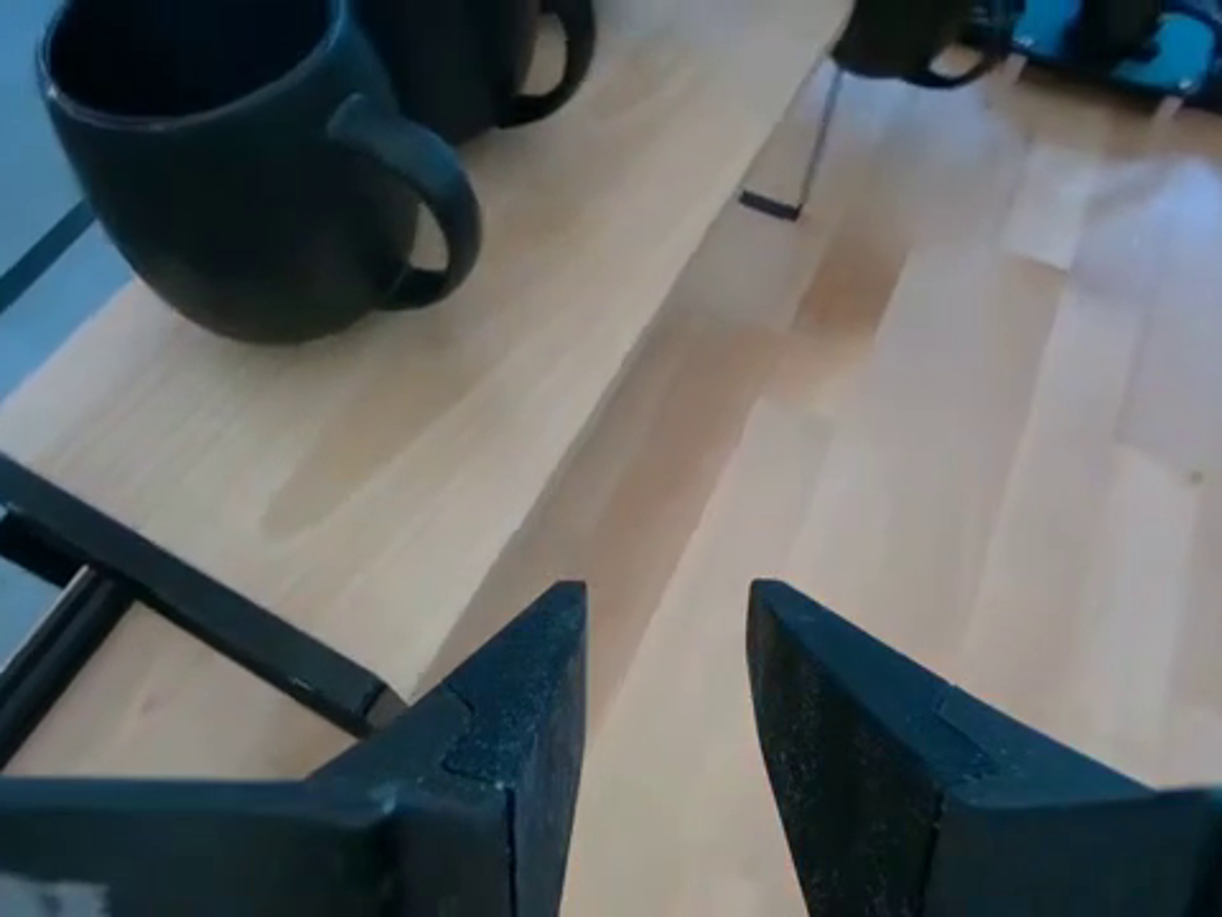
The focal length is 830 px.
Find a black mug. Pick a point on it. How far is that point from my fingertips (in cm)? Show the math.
Where the fingertips would meet: at (664, 611), depth ~ 11.0 cm
Black mug: at (250, 156), depth ~ 21.8 cm
Forward = object depth - fingertip depth = 21.8 - 11.0 = 10.8 cm
Right of the fingertips ~ -10.0 cm
Down from the fingertips ~ -10.1 cm
Total distance = sqrt(forward**2 + right**2 + down**2) = sqrt(10.8**2 + (-10.0)**2 + (-10.1)**2) = 17.9 cm
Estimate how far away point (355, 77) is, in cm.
21.9
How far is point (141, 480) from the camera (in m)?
0.28
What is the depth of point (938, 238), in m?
0.53
